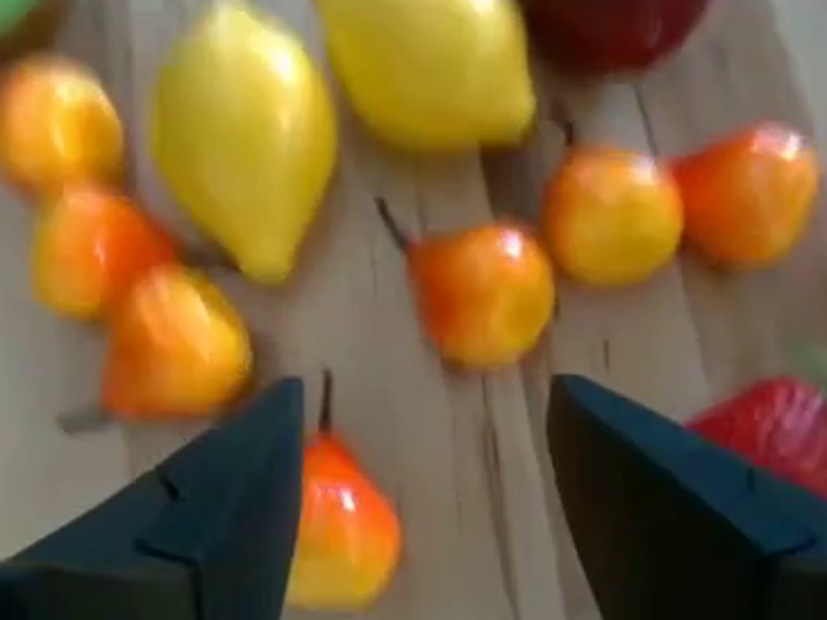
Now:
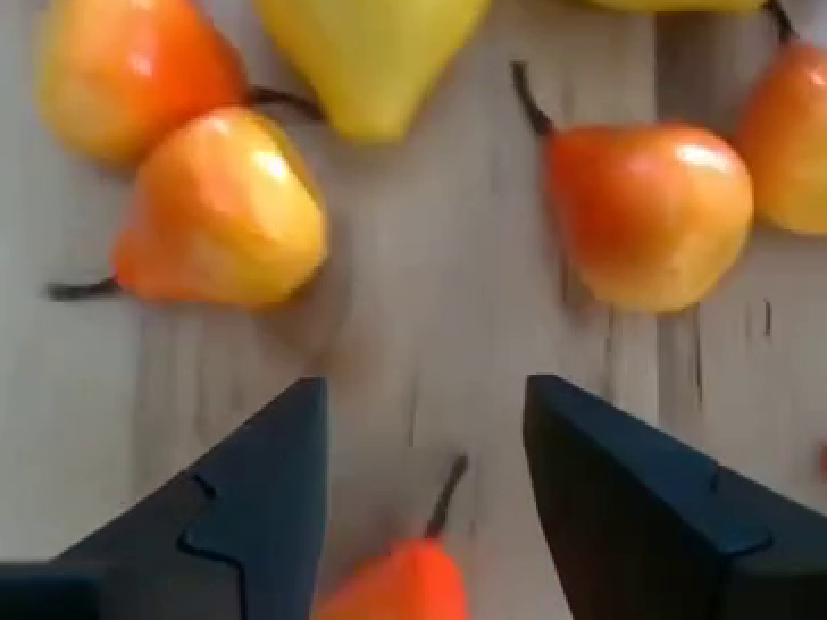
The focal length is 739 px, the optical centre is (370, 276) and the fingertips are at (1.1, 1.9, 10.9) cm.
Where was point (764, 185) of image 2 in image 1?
[563, 256]
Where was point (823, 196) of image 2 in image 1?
[605, 257]
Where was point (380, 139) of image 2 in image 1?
[273, 274]
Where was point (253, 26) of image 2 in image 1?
[180, 207]
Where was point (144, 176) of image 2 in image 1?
[112, 328]
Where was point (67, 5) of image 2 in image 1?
[48, 222]
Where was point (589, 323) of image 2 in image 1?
[467, 380]
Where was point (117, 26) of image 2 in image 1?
[80, 231]
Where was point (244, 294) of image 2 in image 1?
[194, 402]
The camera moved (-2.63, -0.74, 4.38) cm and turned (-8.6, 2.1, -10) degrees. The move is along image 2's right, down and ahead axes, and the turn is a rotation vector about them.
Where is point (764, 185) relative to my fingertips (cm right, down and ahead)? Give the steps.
In image 1: (563, 256)
Lens distortion: small
With the camera's turn undone = (563, 256) rotated by (8.6, -2.1, 10) degrees = (547, 177)
Parallax in x = 547 - 764 = -217 px
Pixels from centre = 547 - 370 = 177 px
Depth = (focal length * move right - pixels from centre * move ahead) / parallax = (739 * (-2.63) - 177 * 4.38) / (-217) = (-1943.57 - 775.26) / (-217) = -2718.83 / (-217) = 12.5 cm
Right of the camera = (x - centre x) * depth / focal length = (764 - 370) * 12.5 / 739 = 6.7 cm
Down from the camera = (y - centre y) * depth / focal length = (185 - 276) * 12.5 / 739 = -1.5 cm
From the fingertips = (right, down, depth) - fingertips = (6.7, -1.5, 12.5) - (1.1, 1.9, 10.9) = (5.6, -3.4, 1.6) cm
Is that point where the fingertips would close? no
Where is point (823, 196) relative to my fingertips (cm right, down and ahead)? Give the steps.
In image 1: (605, 257)
Lens distortion: small
With the camera's turn undone = (605, 257) rotated by (8.6, -2.1, 10) degrees = (587, 185)
Parallax in x = 587 - 823 = -236 px
Pixels from centre = 587 - 370 = 217 px
Depth = (focal length * move right - pixels from centre * move ahead) / parallax = (739 * (-2.63) - 217 * 4.38) / (-236) = (-1943.57 - 950.46) / (-236) = -2894.03 / (-236) = 12.3 cm
Right of the camera = (x - centre x) * depth / focal length = (823 - 370) * 12.3 / 739 = 7.5 cm
Down from the camera = (y - centre y) * depth / focal length = (196 - 276) * 12.3 / 739 = -1.3 cm
From the fingertips = (right, down, depth) - fingertips = (7.5, -1.3, 12.3) - (1.1, 1.9, 10.9) = (6.4, -3.2, 1.4) cm
Is that point where the fingertips would close? no
